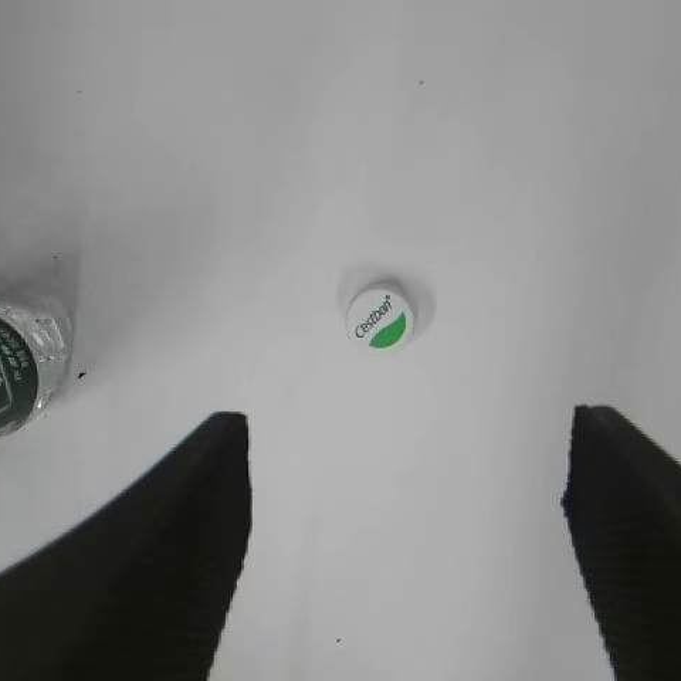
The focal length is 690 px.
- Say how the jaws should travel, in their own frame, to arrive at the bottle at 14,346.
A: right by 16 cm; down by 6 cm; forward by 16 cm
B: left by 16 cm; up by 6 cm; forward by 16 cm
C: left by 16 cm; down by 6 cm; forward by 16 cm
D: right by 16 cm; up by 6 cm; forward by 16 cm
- C
